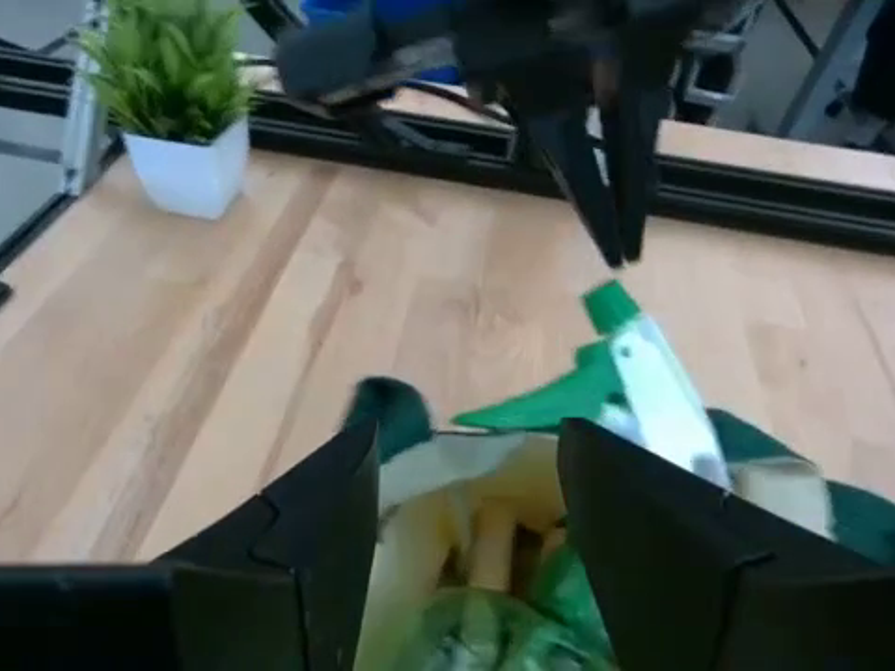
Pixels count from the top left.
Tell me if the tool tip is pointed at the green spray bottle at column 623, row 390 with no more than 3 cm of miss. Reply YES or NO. NO
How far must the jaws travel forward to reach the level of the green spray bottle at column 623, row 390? It's 0.08 m.
